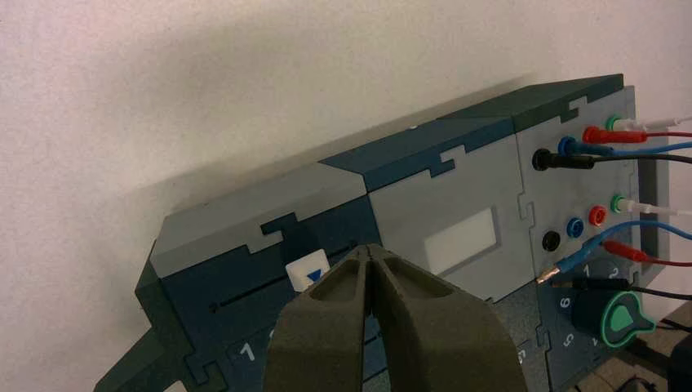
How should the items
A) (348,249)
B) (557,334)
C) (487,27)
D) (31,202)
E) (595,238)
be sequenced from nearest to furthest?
(348,249) < (31,202) < (595,238) < (557,334) < (487,27)

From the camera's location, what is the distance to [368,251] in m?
0.129

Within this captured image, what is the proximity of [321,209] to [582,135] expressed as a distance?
0.180 metres

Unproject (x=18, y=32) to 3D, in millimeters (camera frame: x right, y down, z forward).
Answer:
(-170, -87, 182)

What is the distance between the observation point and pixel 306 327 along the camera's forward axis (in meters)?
0.075

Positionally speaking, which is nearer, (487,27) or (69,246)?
(69,246)

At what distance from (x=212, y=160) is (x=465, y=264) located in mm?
169

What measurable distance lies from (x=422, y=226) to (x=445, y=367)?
125mm

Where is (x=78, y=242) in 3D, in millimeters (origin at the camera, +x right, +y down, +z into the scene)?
(-157, 26, 207)

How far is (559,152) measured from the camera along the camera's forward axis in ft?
0.718

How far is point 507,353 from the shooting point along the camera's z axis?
70 millimetres

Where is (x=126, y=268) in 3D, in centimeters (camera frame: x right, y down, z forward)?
(-13.6, 4.3, 21.8)

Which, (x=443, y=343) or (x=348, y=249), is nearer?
(x=443, y=343)

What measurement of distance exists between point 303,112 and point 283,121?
0.051 ft

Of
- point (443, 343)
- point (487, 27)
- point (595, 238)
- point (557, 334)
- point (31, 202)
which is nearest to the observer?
point (443, 343)

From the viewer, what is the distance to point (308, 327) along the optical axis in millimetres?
76

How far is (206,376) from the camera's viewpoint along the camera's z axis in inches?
6.24

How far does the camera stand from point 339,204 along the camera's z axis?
0.556 ft

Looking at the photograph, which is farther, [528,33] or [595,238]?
[528,33]

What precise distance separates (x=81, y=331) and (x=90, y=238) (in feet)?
0.192

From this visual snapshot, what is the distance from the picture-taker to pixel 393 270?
0.363ft

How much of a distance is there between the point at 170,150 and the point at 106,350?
5.24 inches

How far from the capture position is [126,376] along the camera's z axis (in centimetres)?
14.9
